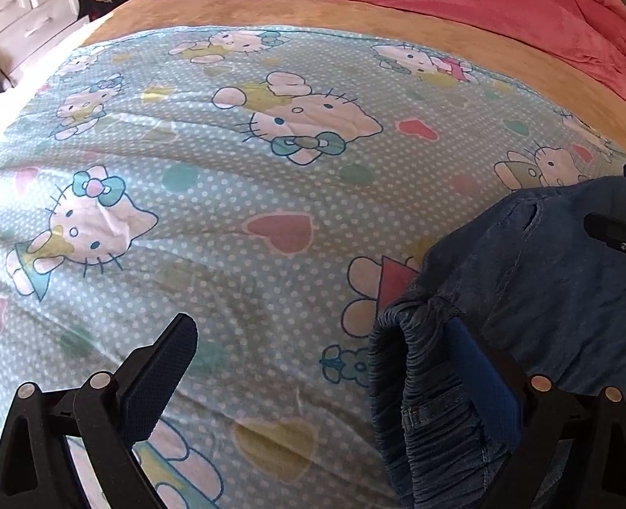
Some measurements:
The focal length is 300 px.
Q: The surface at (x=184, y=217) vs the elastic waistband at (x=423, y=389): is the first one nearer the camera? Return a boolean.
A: False
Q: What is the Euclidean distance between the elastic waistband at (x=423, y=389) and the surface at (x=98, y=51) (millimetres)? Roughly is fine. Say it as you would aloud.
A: Five hundred thirty-eight millimetres.
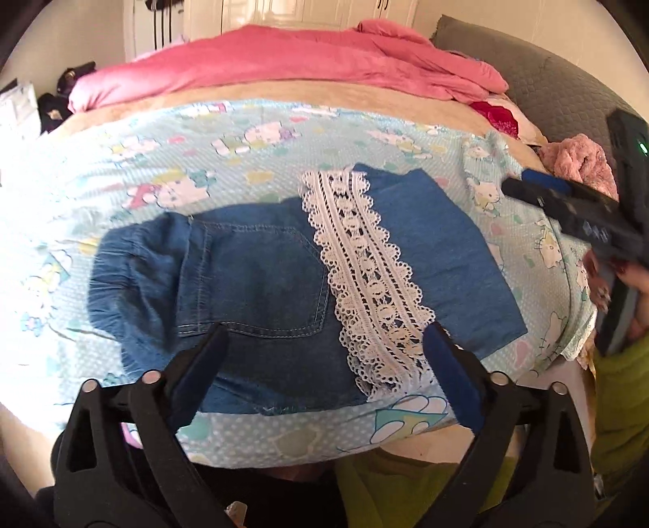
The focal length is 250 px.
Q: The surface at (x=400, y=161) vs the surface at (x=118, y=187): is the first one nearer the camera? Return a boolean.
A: False
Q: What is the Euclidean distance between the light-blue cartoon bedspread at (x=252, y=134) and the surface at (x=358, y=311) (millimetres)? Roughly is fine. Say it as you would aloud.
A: Three hundred eighteen millimetres.
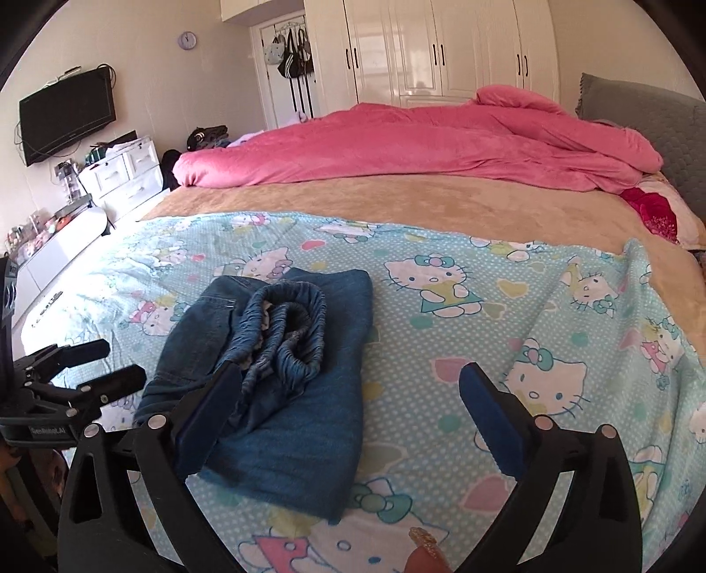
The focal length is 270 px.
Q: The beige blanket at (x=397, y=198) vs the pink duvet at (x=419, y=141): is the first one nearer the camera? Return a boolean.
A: True
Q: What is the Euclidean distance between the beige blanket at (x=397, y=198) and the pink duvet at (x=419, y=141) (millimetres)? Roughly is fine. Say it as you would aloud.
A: Two hundred fifty millimetres.
